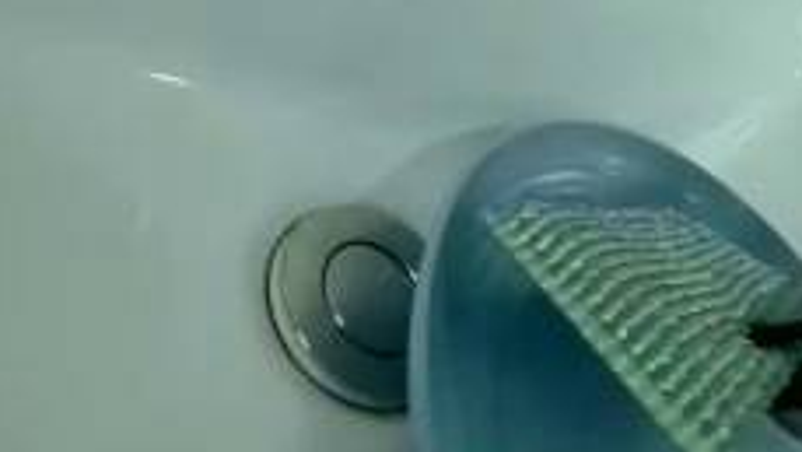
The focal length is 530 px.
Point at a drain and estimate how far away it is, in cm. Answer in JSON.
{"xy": [341, 268], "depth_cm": 12.9}
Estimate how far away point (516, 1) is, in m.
0.167
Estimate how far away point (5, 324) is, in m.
0.081
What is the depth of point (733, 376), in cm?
12.6
